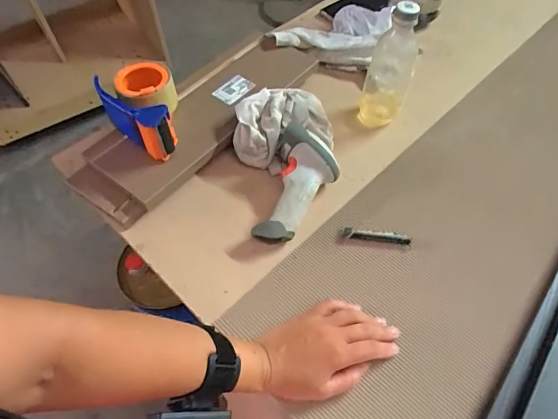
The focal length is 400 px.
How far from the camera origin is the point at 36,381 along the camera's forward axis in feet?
0.851

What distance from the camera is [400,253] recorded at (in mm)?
505

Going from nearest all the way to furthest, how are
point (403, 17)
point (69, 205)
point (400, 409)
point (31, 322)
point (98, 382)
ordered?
point (31, 322) < point (98, 382) < point (400, 409) < point (403, 17) < point (69, 205)

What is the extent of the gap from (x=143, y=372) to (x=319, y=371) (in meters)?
0.172

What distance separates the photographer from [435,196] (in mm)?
558

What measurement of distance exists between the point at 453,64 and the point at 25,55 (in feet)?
5.757

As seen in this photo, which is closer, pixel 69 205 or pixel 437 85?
pixel 437 85

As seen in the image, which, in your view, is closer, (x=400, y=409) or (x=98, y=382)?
(x=98, y=382)

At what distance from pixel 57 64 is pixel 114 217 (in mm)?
1399

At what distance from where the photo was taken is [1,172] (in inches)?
58.56

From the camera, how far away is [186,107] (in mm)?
625

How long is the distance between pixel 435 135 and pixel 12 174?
147.6 centimetres

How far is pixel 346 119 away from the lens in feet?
2.128

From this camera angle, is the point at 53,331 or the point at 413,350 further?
the point at 413,350

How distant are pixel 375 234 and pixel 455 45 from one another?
1.535 ft

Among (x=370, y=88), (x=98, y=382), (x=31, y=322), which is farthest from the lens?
(x=370, y=88)

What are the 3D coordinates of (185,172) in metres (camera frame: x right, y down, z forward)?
(-0.126, -0.049, 0.555)

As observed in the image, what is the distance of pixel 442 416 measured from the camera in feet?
1.314

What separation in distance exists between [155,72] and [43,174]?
3.531 feet

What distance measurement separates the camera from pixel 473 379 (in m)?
0.416

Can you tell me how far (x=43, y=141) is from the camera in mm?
1651

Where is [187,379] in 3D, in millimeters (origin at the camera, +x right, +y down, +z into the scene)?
(-77, 143, 335)

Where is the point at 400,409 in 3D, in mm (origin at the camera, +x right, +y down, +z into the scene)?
(128, 209, 408)
